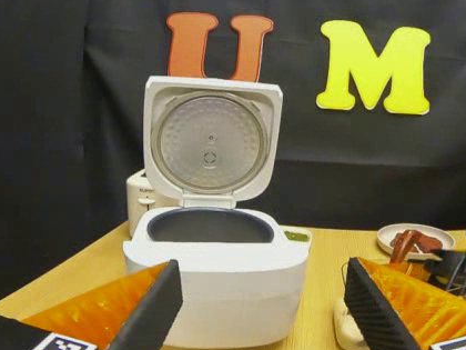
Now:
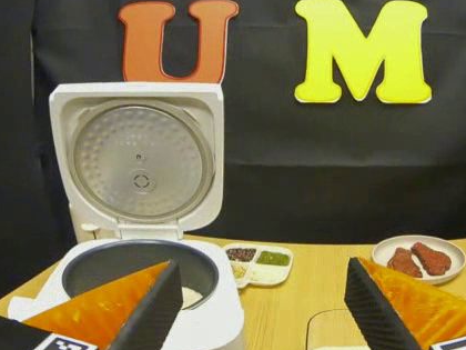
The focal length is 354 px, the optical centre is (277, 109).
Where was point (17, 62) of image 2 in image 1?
[70, 56]
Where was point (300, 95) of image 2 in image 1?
[320, 101]
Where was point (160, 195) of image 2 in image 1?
[222, 170]
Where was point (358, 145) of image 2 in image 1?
[366, 146]
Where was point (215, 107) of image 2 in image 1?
[276, 102]
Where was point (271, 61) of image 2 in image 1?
[297, 72]
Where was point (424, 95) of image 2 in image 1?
[423, 107]
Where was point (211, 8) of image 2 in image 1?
[250, 23]
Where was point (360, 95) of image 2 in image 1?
[370, 104]
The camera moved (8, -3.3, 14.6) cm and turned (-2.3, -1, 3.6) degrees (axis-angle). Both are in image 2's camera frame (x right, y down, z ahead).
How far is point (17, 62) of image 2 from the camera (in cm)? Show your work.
Match in image 1: (70, 56)
Lens distortion: too large to triangulate
Depth by eye ≈ 71.3 cm
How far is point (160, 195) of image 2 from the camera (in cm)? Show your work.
Match in image 1: (222, 170)
Lens distortion: too large to triangulate
Depth by eye ≈ 45.0 cm
